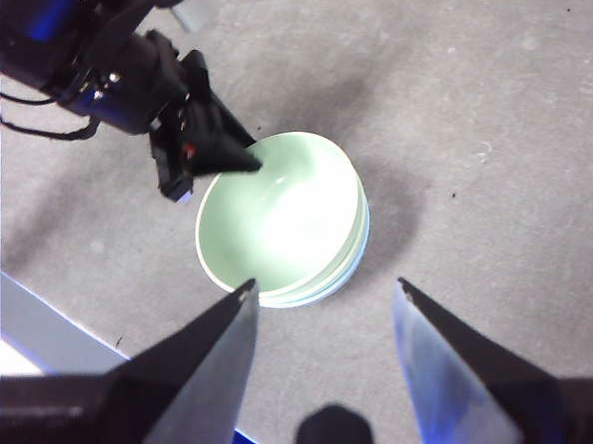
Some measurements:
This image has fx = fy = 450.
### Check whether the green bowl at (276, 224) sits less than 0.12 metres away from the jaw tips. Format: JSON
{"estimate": false}

